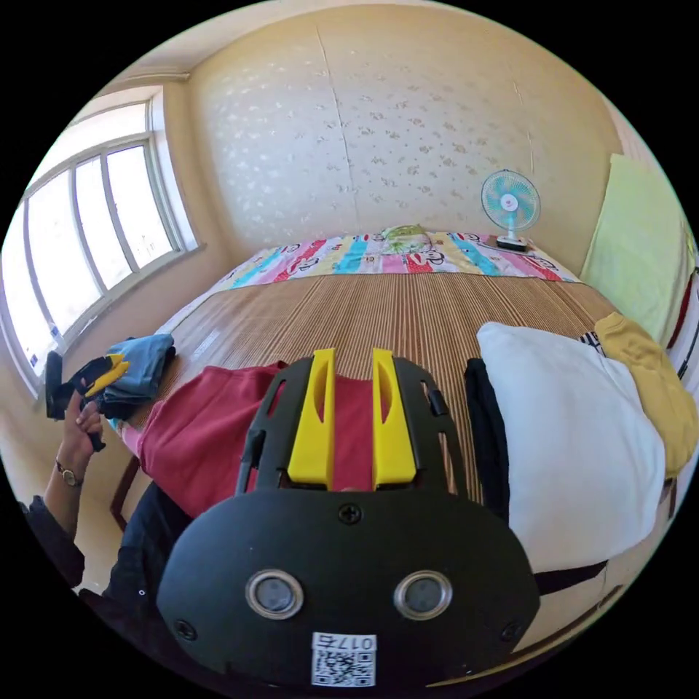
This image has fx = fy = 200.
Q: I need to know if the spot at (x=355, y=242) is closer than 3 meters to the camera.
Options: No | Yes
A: Yes
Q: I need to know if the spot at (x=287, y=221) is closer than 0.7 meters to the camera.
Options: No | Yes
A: No
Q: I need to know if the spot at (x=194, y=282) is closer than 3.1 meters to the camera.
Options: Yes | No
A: Yes
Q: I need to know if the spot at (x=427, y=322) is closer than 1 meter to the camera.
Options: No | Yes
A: Yes
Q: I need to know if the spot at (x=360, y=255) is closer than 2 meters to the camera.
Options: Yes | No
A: Yes
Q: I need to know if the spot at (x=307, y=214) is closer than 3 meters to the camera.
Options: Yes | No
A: Yes
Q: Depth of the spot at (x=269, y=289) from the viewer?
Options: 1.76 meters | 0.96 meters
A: 0.96 meters
